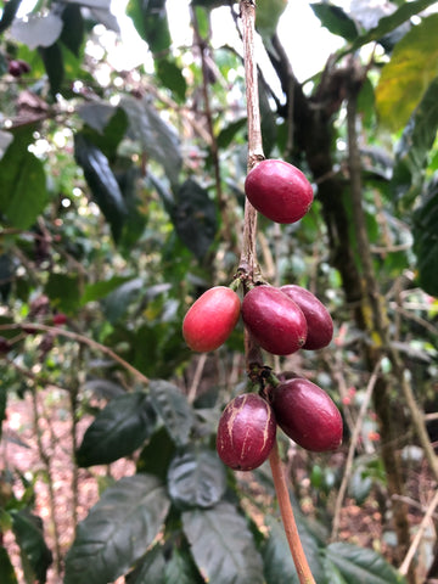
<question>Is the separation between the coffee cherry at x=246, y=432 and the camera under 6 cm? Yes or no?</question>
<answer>no</answer>
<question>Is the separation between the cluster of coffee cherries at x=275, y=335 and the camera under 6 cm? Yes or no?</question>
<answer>no</answer>
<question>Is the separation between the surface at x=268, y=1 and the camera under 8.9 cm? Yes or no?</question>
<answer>no</answer>
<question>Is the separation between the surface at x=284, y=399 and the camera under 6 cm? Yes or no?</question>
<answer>no</answer>
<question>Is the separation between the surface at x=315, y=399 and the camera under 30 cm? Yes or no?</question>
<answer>yes</answer>
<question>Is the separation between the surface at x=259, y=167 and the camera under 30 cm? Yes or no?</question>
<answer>yes</answer>
